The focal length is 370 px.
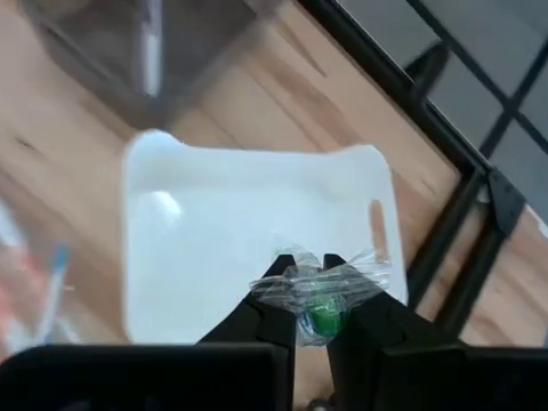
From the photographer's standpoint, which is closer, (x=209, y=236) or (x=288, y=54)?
(x=209, y=236)

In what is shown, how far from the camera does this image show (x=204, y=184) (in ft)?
1.050

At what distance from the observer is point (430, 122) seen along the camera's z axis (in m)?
0.412

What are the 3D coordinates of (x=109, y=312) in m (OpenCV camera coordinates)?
(-0.123, 0.080, 0.275)

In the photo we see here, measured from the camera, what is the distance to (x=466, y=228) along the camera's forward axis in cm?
40.5

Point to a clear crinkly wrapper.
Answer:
(316, 299)

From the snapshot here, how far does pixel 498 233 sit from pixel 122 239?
0.384m

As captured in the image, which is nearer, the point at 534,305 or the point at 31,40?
the point at 31,40

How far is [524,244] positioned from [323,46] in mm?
333

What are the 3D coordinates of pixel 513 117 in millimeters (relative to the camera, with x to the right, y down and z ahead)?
(1197, -443, 1841)

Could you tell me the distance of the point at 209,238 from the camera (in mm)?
311

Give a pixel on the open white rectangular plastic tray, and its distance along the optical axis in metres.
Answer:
(250, 247), 0.320 metres

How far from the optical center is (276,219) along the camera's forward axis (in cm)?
33.2

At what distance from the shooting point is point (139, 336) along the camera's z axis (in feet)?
0.910

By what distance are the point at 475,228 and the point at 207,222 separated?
0.974ft

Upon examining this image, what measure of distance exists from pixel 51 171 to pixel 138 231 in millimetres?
79

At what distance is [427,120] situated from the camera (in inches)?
16.24

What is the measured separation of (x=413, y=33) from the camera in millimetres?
1713
